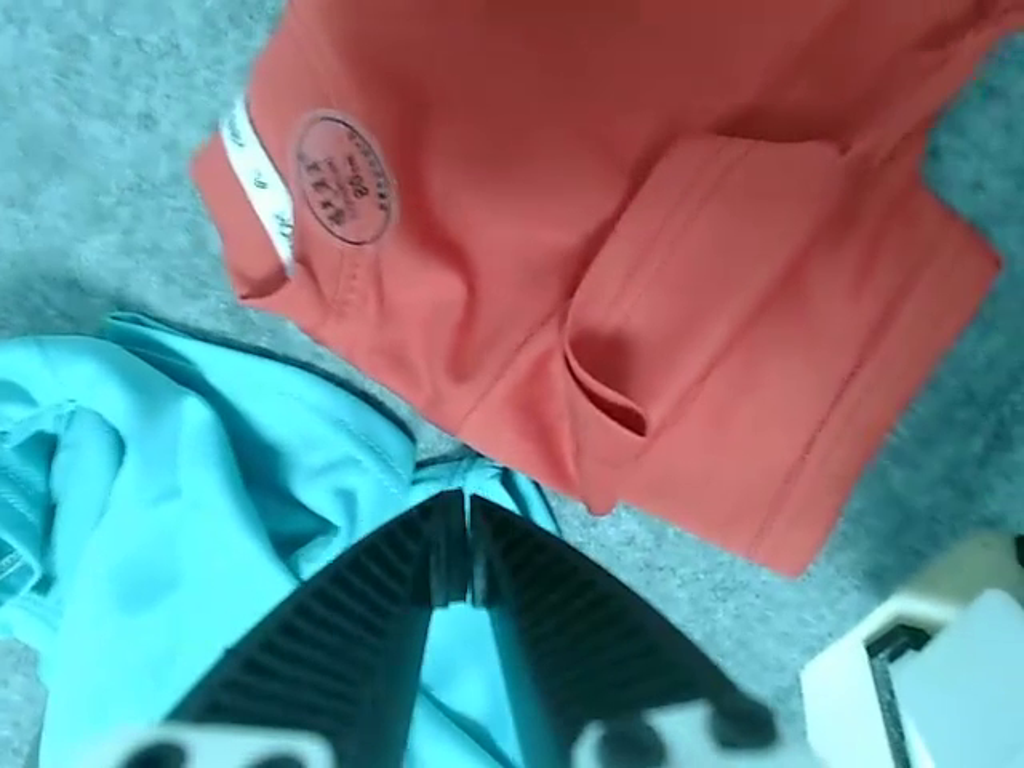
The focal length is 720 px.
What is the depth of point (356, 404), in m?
0.23
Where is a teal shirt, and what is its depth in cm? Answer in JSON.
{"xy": [186, 476], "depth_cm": 22.5}
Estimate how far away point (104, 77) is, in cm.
21.8
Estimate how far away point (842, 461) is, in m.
0.21
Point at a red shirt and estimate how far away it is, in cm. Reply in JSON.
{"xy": [634, 239], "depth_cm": 19.9}
